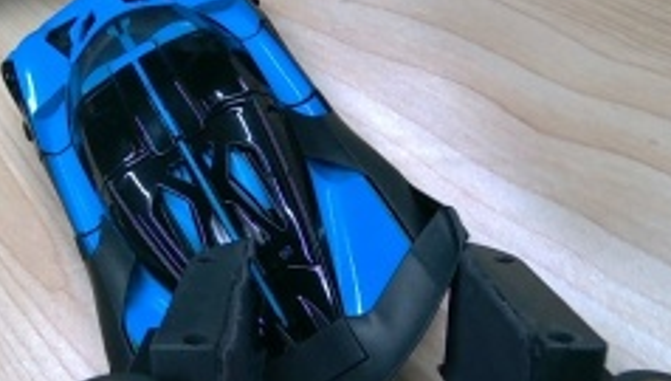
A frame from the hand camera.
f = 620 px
The spot at pixel (534,190) sits 144 millimeters from the camera.
The spot at pixel (562,196) sits 142 millimeters from the camera.
The spot at pixel (548,176) sits 145 millimeters from the camera.
